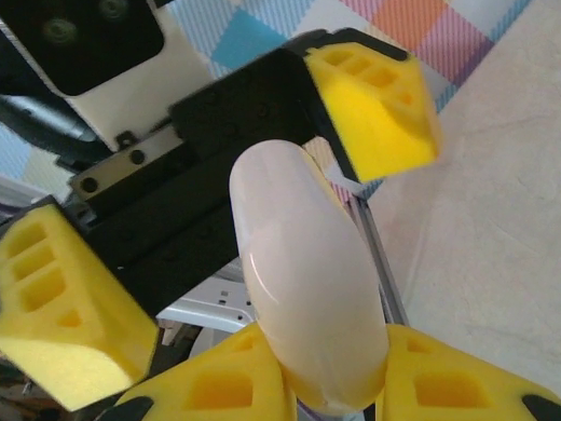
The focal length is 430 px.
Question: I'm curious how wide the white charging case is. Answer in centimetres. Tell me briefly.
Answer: roughly 2.1 centimeters

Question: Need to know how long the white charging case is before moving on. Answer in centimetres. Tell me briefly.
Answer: around 5.3 centimeters

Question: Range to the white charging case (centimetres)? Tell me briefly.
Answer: 6.5 centimeters, roughly.

